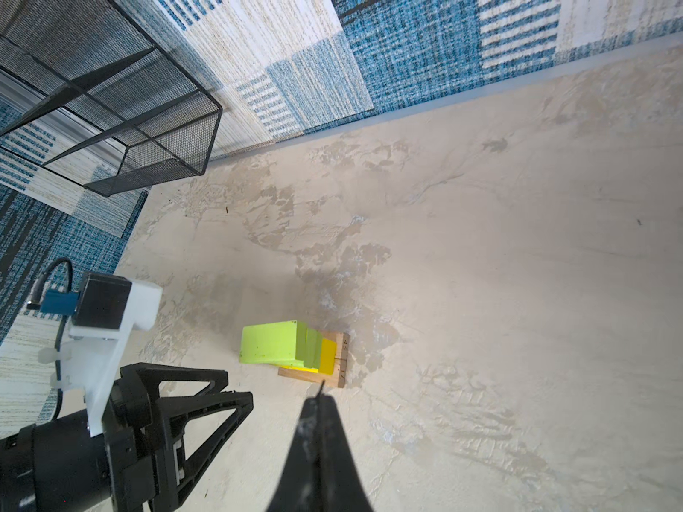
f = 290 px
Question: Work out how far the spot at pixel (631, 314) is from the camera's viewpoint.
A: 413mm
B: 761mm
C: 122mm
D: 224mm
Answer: D

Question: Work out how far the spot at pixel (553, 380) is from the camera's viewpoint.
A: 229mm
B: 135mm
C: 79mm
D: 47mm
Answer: A

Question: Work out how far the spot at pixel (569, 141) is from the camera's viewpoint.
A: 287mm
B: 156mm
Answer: A

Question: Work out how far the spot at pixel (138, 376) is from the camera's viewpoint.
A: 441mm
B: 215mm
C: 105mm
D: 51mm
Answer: B

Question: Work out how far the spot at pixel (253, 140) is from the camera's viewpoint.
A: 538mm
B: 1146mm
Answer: A

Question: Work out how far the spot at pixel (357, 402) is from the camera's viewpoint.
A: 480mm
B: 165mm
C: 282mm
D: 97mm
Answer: C

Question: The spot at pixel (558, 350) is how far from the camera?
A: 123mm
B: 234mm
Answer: B

